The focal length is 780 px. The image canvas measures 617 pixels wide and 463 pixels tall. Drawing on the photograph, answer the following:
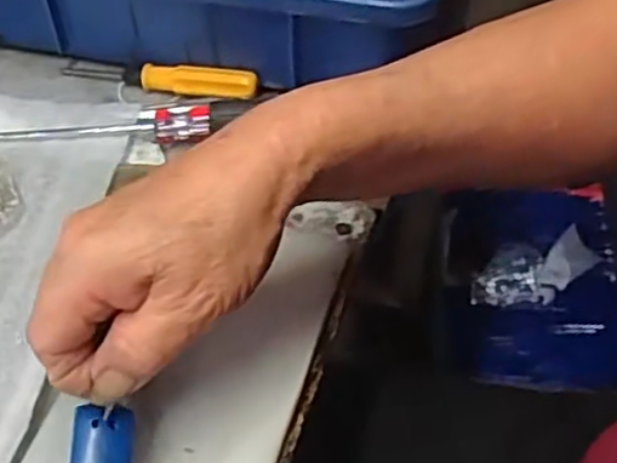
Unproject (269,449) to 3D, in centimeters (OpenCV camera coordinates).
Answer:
(-1.5, 8.5, 30.3)

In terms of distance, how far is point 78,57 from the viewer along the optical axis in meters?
0.482

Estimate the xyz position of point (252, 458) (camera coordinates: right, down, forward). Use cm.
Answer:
(-2.2, 8.8, 29.9)

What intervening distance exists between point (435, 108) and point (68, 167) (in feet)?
0.689

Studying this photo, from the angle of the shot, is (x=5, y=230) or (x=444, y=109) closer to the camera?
(x=444, y=109)

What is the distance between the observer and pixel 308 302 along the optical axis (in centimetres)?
34.4

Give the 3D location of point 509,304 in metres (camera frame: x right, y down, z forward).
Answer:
(0.286, 0.106, 1.148)

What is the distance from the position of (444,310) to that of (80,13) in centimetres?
79.9

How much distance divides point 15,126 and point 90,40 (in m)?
0.071

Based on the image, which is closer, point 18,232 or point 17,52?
point 18,232

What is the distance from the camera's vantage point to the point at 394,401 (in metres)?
1.065

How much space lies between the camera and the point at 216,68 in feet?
1.477

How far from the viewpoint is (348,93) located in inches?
11.05

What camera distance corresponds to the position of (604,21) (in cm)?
31.6

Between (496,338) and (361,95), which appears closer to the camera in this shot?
(361,95)

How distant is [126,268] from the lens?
239mm

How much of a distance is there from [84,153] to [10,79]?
103 mm

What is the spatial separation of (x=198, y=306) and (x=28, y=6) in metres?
0.281

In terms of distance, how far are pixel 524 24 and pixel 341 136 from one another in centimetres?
10.0

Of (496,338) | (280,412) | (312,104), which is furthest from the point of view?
(496,338)

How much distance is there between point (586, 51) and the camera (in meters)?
0.311

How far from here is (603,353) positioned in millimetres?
1140

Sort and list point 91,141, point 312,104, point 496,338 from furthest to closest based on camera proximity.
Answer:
point 496,338
point 91,141
point 312,104
